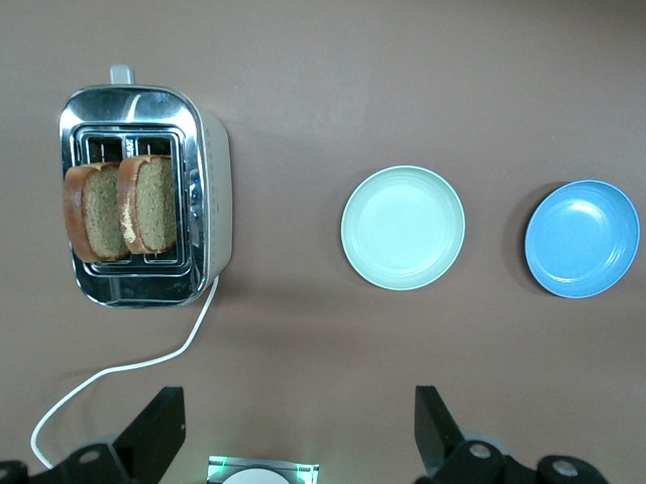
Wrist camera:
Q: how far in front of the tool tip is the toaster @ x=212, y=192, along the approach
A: 308mm
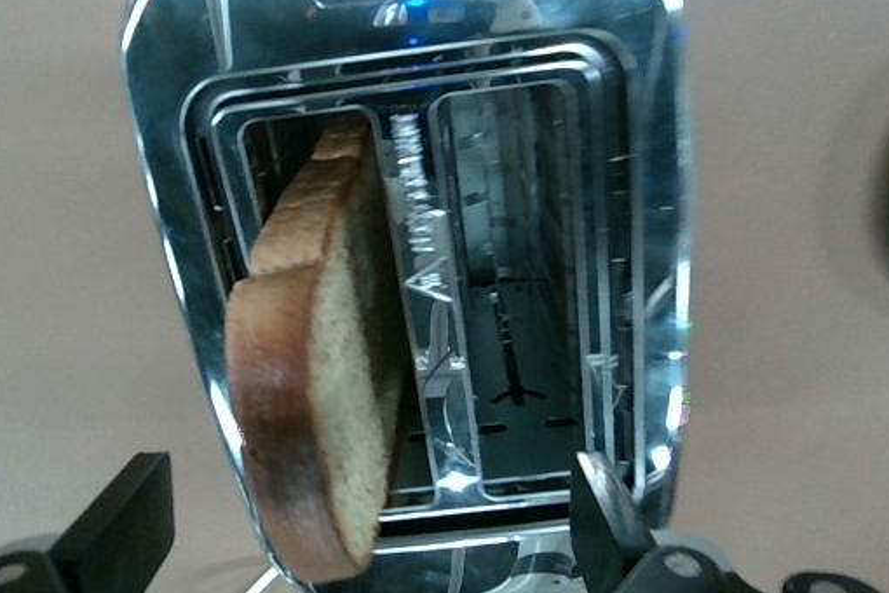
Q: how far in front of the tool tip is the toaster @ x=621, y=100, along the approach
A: 19mm
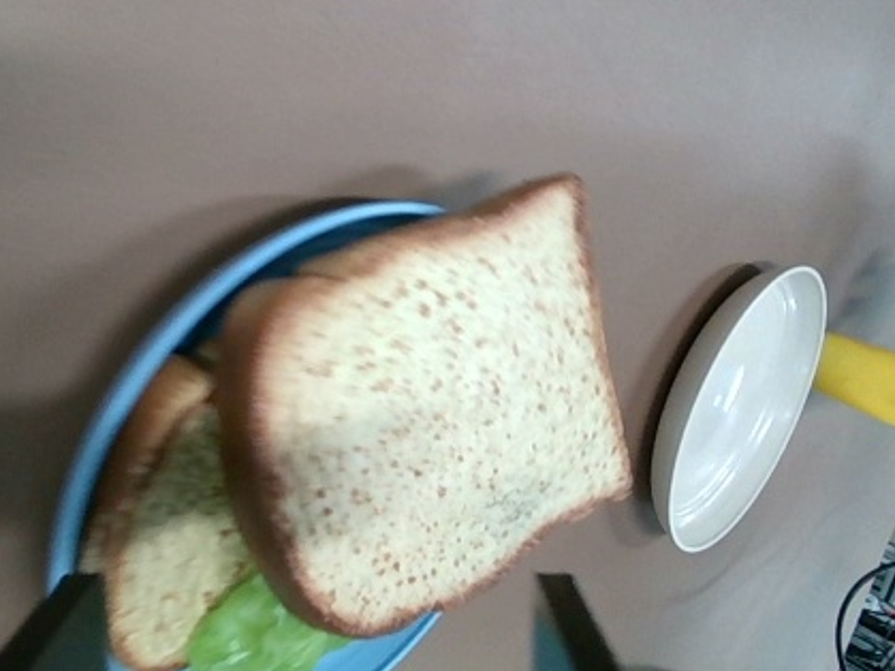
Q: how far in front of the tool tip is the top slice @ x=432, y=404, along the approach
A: 65mm
